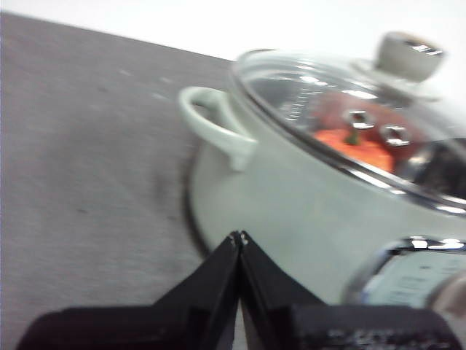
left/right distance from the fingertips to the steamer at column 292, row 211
right by 32 mm
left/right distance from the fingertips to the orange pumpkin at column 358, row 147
right by 106 mm
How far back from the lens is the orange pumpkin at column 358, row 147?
292 mm
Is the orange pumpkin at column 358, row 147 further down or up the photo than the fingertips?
up
